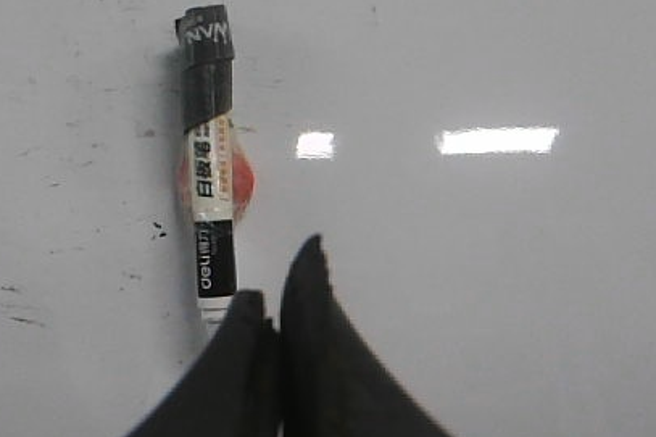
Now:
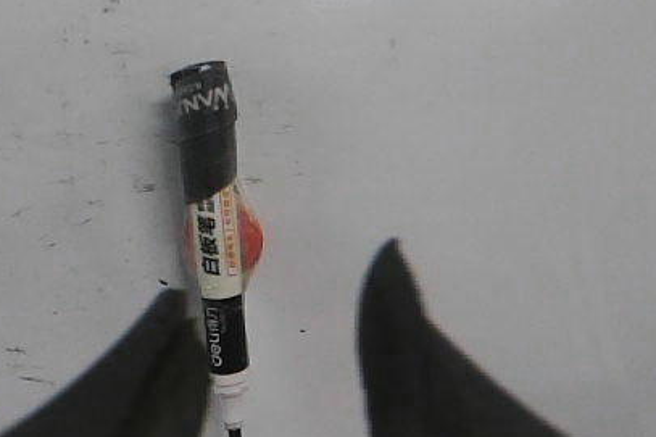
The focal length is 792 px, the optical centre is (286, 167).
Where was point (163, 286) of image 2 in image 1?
[157, 229]
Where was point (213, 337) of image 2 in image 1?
[203, 260]
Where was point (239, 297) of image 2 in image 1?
[230, 223]
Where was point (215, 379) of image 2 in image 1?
[203, 303]
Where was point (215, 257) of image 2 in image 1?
[208, 180]
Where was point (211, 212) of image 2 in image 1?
[207, 136]
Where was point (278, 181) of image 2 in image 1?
[269, 131]
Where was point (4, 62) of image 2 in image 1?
[25, 14]
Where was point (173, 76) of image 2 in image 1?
[177, 21]
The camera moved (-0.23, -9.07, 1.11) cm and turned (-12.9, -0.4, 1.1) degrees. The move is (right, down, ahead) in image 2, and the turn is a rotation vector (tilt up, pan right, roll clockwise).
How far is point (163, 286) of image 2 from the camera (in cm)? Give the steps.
In image 1: (157, 229)
Lens distortion: small
With the camera's turn undone = (157, 229) rotated by (12.9, 0.4, -1.1) degrees = (161, 52)
Parallax in y = 52 - 286 = -234 px
Pixels from centre = 52 - 167 = -115 px
Depth = (focal length * move down - pixels from centre * move ahead) / parallax = (792 * (-9.07) - (-115) * 1.11) / (-234) = (-7183.44 - (-127.65)) / (-234) = -7055.79 / (-234) = 30.2 cm
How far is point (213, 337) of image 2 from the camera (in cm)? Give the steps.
In image 1: (203, 260)
Lens distortion: small
With the camera's turn undone = (203, 260) rotated by (12.9, 0.4, -1.1) degrees = (209, 82)
Parallax in y = 82 - 337 = -255 px
Pixels from centre = 82 - 167 = -85 px
Depth = (focal length * move down - pixels from centre * move ahead) / parallax = (792 * (-9.07) - (-85) * 1.11) / (-255) = (-7183.44 - (-94.35)) / (-255) = -7089.09 / (-255) = 27.8 cm
